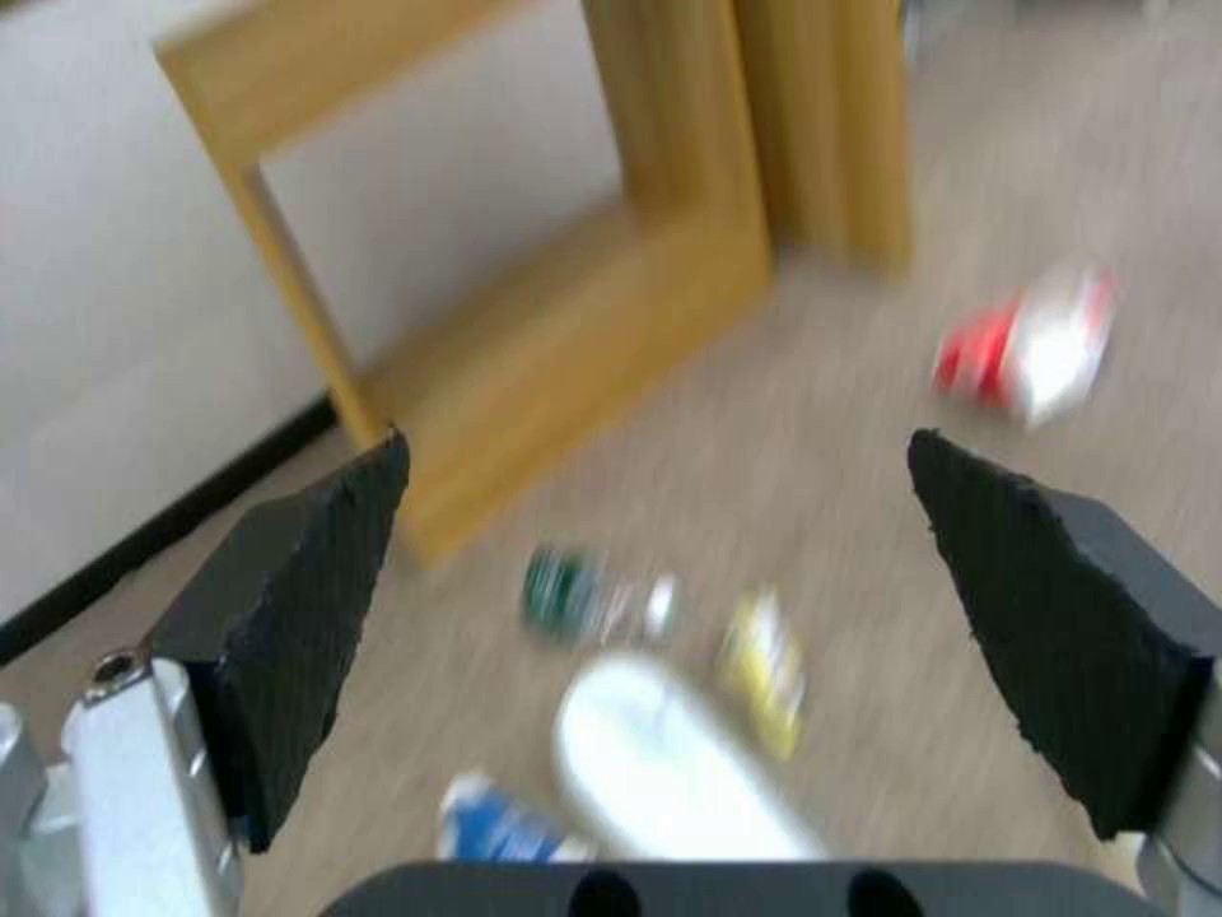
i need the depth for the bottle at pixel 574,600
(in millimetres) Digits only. 593
